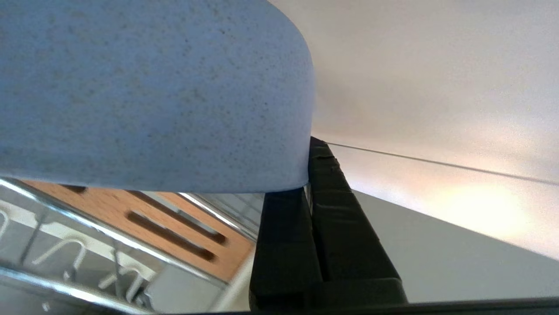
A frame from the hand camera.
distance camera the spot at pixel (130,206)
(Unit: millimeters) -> It's 216 millimeters away.
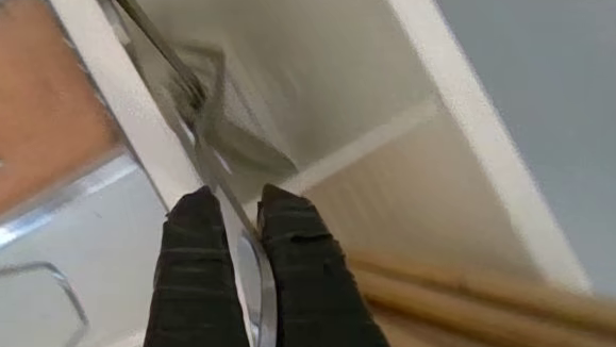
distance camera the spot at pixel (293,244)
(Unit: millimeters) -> It's 117 millimeters away.
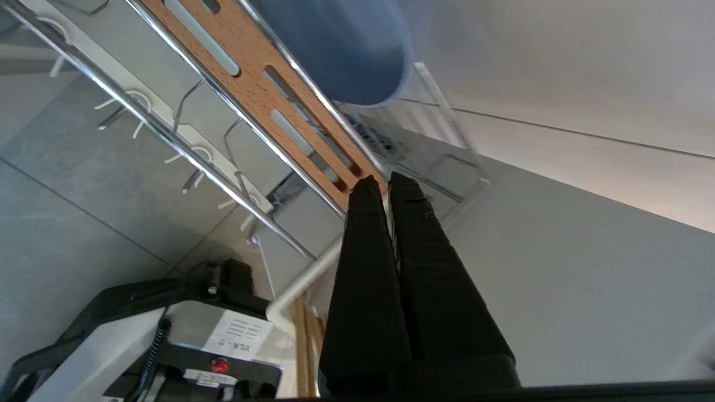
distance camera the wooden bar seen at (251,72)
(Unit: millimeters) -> It's 251 millimeters away.
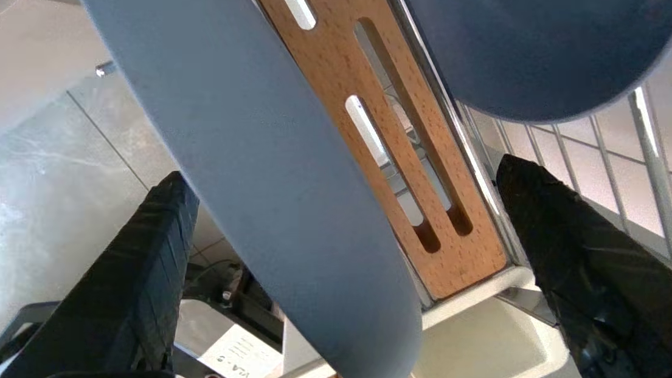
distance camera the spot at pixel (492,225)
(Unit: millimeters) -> It's 193 millimeters away.
